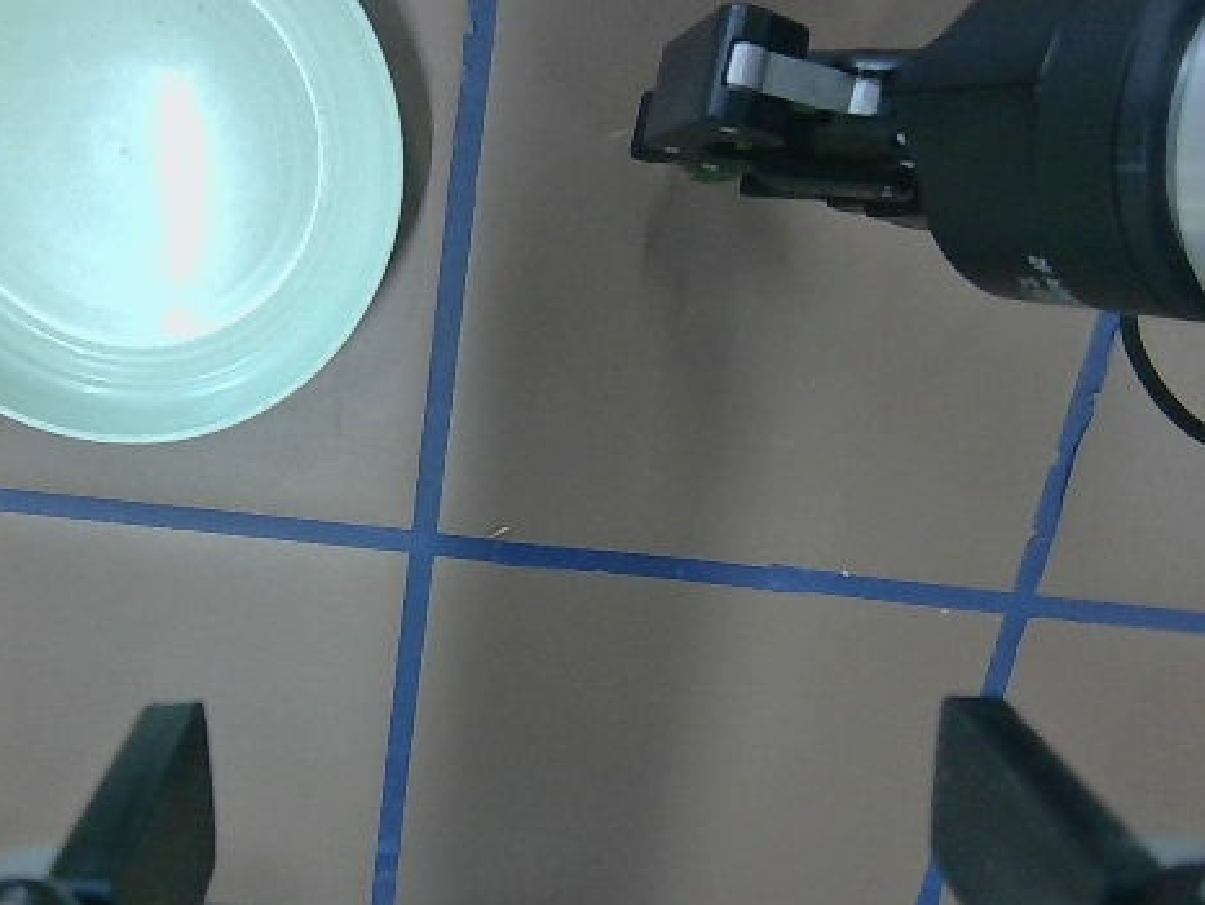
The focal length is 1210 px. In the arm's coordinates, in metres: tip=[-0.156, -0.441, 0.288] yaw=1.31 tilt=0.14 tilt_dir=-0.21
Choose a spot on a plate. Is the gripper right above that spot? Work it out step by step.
Plate: pixel (96, 117)
Going straight down, the gripper lands at: (527, 267)
Gap right in the image ≈ -0.145 m
Gap up in the image ≈ 0.055 m
Image right, in the arm's axes = (cos(yaw), sin(yaw)) = (cos(1.31), sin(1.31)) = (0.258, 0.966)
Image up, in the arm's axes = (-sin(yaw), cos(yaw)) = (-0.966, 0.258)
Move = gap right * image right + gap up * image up = -0.145 * (0.258, 0.966) + 0.055 * (-0.966, 0.258) = (-0.091, -0.126) m
New position = tip + move = (-0.156, -0.441) + (-0.091, -0.126) = (-0.247, -0.567) m
Distance to move = sqrt((-0.091)^2 + (-0.126)^2) = 0.155 m
Lined up (within 0.02 m)? 0.155 >= 0.02, so no
